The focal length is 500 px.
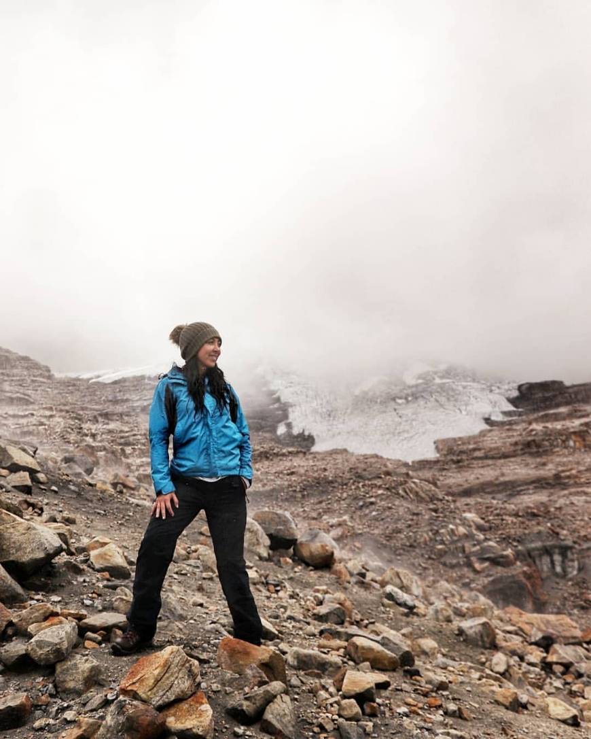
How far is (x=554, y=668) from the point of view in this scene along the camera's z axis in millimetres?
7996

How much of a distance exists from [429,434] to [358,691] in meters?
40.1

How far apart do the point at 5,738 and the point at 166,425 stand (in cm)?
211

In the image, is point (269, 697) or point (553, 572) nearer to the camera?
point (269, 697)

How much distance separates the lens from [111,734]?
2.67 m

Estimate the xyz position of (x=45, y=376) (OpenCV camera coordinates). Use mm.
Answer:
(-19633, 533, 38969)

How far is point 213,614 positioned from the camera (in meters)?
5.33

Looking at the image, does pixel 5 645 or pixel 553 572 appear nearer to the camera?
pixel 5 645

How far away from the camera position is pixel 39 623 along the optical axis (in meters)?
3.71

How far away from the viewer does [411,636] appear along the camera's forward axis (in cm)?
733

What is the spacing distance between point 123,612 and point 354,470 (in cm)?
1944

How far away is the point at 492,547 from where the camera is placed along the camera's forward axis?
18016 millimetres

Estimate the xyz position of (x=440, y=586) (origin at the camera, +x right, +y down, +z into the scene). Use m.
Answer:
(3.81, 5.69, 13.05)

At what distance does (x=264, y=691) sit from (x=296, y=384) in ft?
165

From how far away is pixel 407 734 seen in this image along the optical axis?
12.5ft

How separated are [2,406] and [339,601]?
91.9 ft

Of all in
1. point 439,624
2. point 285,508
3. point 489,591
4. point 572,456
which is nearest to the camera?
point 439,624

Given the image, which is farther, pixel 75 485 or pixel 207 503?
pixel 75 485

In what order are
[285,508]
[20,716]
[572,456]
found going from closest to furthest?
[20,716] → [285,508] → [572,456]

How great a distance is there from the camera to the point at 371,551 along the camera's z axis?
16031 mm

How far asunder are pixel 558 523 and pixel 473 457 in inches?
533

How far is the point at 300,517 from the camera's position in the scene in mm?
18703

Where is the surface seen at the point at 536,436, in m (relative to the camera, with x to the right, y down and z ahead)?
(17.92, 4.94, 36.88)
